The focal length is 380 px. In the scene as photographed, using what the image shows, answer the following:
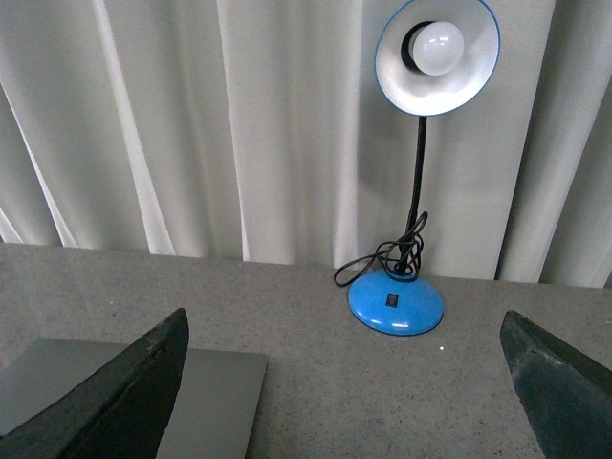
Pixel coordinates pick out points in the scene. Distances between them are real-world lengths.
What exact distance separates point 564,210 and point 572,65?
215 millimetres

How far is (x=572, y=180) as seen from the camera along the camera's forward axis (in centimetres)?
51.7

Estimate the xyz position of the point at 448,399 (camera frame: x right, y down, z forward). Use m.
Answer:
(0.159, 0.185, 0.423)

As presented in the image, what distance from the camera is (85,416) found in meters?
0.063

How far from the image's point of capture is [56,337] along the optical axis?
1.654 ft

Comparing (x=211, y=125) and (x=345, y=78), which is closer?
(x=345, y=78)

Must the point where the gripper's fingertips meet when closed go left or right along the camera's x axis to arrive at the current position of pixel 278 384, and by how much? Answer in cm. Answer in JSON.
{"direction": "left", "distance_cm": 4.0}

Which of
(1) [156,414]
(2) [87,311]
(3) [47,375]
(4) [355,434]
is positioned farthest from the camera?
(2) [87,311]

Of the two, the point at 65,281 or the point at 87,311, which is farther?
the point at 65,281

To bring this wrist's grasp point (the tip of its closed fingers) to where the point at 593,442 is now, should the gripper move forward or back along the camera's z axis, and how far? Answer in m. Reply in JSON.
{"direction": "back", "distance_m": 0.029}

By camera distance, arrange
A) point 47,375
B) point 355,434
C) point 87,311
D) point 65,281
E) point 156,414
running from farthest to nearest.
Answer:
point 65,281, point 87,311, point 47,375, point 355,434, point 156,414

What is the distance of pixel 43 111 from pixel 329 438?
606 millimetres

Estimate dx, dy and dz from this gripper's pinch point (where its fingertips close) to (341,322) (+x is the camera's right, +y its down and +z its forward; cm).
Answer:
(4.1, 10.1, 42.9)

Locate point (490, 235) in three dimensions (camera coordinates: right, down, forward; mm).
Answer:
(279, 2, 575)

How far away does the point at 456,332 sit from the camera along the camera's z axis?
0.513 m

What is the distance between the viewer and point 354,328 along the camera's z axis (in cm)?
52.0

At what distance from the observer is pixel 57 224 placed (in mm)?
677

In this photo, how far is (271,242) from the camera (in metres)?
0.639

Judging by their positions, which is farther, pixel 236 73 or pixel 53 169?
pixel 53 169

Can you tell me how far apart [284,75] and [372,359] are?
387 mm

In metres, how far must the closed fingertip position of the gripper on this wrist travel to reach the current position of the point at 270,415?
0.353

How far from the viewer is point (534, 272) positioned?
601mm

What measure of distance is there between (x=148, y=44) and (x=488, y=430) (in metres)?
0.613

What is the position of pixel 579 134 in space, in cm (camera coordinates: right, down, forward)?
(34.7, -12.7, 48.0)

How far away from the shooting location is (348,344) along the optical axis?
1.621ft

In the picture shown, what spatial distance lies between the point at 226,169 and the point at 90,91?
0.230m

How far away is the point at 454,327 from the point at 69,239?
675mm
